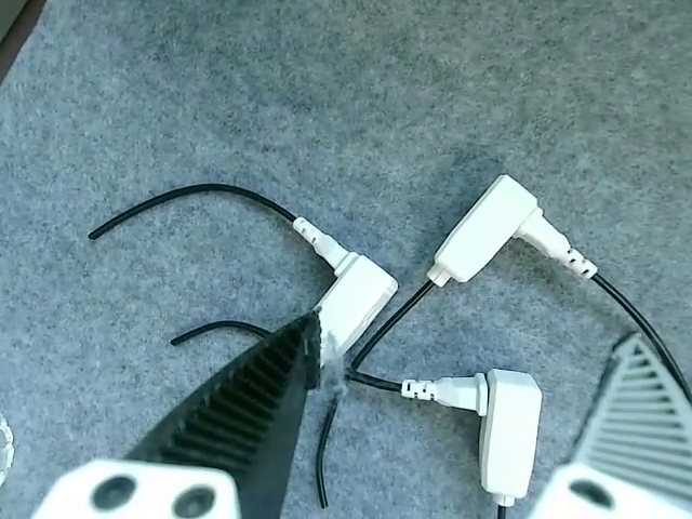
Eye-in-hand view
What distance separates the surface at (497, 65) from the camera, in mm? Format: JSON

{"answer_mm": 242}

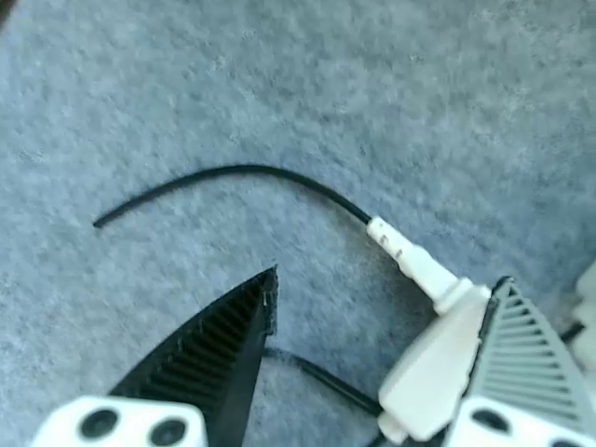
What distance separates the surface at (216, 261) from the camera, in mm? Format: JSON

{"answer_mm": 175}

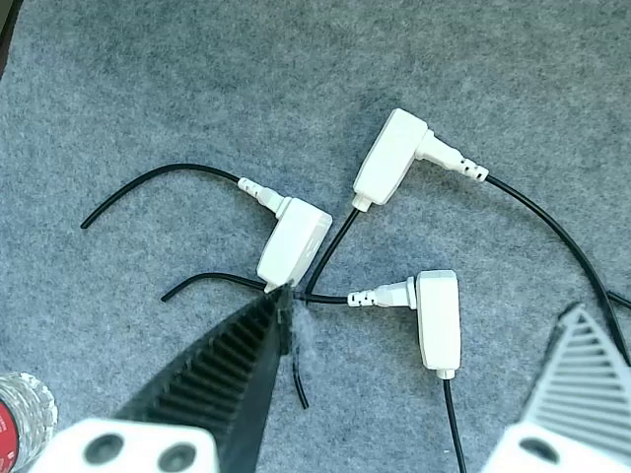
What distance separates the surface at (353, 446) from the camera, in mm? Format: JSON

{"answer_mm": 268}

